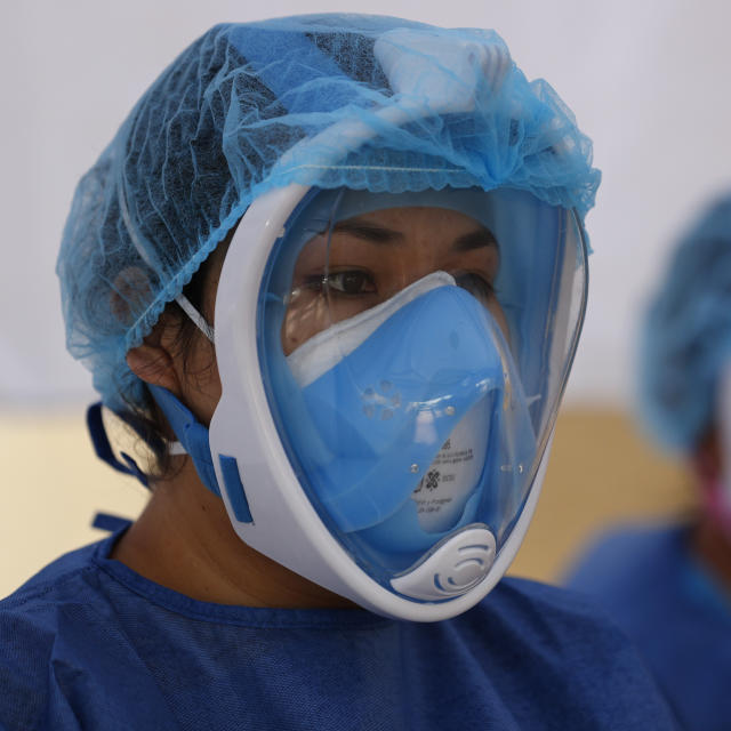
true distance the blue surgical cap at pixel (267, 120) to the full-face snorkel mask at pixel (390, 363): 13 cm.
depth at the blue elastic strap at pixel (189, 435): 88 cm.
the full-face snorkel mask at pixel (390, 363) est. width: 18 cm.
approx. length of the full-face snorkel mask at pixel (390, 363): 27 cm.
